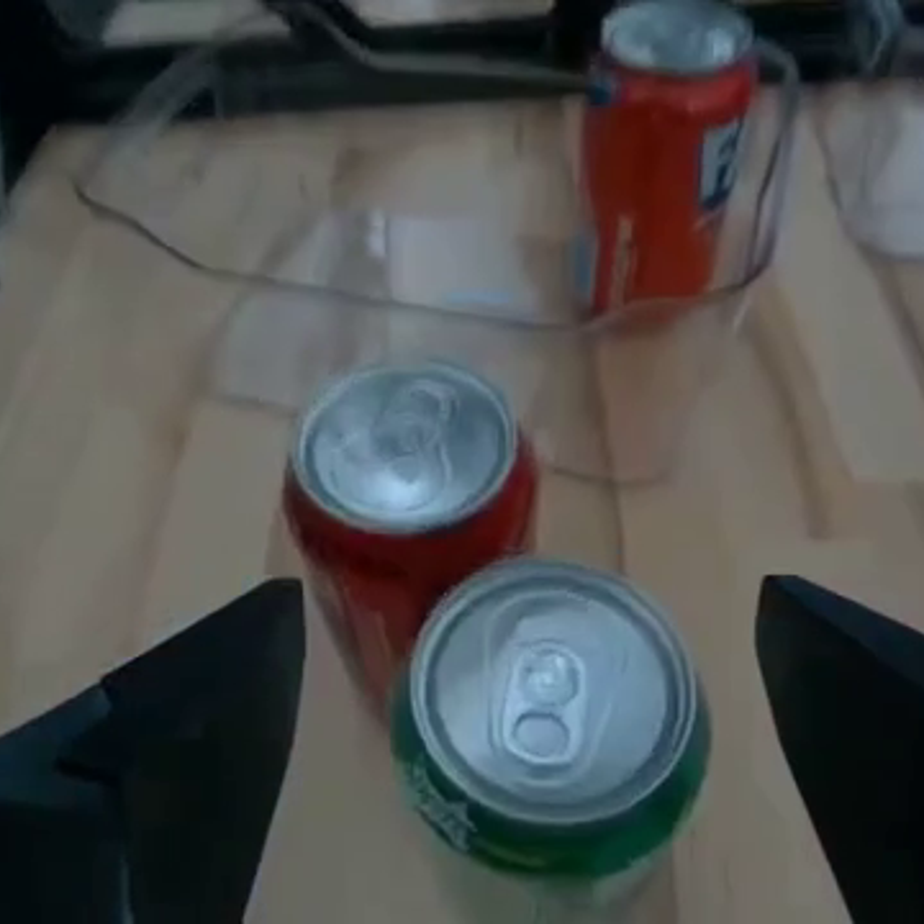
Question: How far must I translate sideways so my jaws align with the green can at (550, 707)?
Answer: Right by 0.011 metres

Question: Homework: in the wrist camera image, how far above or below the gripper axis is the green can at (550, 707)?
Answer: Down by 0.042 metres

Question: find the forward offset of the green can at (550, 707) from the fingertips along the gripper's pointing direction
Answer: 0.037 metres

